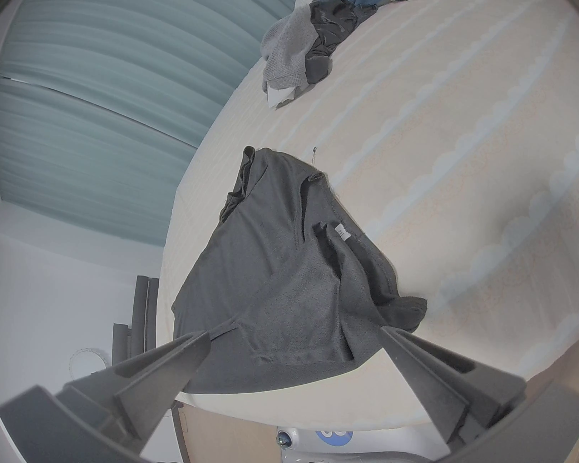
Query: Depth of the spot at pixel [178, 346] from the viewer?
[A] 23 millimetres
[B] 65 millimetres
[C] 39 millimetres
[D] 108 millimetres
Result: B
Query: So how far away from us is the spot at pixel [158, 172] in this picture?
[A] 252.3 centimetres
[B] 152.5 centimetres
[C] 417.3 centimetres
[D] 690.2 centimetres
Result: B
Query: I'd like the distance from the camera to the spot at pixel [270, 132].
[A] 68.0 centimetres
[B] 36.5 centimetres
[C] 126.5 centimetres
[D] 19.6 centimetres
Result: B
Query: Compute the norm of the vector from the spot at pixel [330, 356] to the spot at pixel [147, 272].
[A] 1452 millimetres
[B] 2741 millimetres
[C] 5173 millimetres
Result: B
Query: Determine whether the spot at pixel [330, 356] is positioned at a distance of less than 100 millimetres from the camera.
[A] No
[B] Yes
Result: A
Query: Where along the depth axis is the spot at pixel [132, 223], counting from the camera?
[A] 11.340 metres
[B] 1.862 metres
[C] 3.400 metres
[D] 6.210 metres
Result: B
